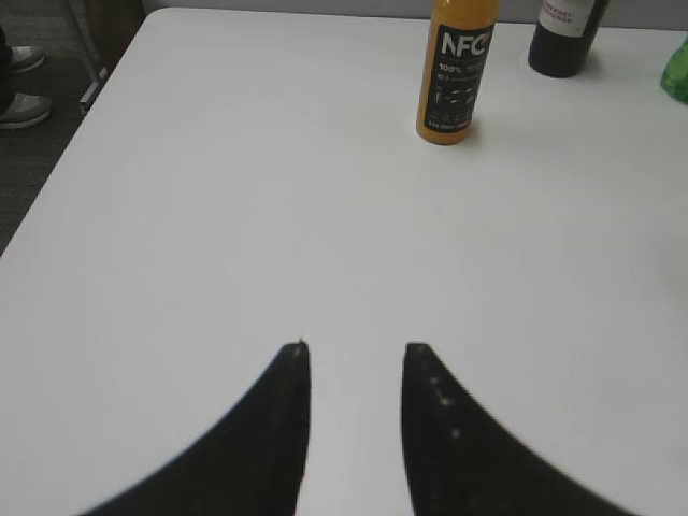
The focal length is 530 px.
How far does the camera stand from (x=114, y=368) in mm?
373

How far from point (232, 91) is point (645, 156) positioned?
0.424 m

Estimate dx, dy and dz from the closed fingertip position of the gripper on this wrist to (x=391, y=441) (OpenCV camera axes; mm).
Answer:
(26, 94, 216)

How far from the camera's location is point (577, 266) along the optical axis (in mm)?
421

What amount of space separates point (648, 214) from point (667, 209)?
0.018 meters

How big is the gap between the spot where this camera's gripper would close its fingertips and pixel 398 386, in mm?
251

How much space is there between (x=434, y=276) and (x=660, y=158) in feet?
0.856

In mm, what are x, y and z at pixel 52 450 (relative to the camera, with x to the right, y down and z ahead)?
(-187, 132, 337)

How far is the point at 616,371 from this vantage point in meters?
0.364

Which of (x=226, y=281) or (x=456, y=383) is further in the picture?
(x=226, y=281)

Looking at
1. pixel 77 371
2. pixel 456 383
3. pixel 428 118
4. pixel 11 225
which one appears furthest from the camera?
pixel 11 225

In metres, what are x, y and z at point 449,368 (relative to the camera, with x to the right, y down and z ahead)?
(0.072, 0.087, 0.368)

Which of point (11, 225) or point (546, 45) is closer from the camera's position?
point (546, 45)

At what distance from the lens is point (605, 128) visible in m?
0.529

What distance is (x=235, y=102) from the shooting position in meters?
0.573

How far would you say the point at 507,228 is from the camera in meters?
0.448

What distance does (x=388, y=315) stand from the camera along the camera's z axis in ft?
1.298

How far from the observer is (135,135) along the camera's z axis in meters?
0.539

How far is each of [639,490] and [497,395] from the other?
0.094 meters

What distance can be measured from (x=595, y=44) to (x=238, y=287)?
0.510 metres

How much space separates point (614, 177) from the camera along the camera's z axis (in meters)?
0.484

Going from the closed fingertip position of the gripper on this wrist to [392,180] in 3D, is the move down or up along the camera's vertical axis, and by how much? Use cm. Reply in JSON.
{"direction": "up", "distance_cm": 9.1}

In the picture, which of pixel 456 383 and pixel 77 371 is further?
pixel 77 371

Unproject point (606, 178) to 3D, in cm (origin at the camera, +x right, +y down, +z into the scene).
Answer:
(23.6, -5.8, 48.3)

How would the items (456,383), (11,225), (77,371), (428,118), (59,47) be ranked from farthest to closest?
(59,47) → (11,225) → (428,118) → (77,371) → (456,383)

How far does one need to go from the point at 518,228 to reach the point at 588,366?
0.421 ft

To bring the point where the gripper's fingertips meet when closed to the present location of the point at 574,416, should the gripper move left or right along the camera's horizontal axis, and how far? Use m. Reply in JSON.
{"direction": "right", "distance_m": 0.145}
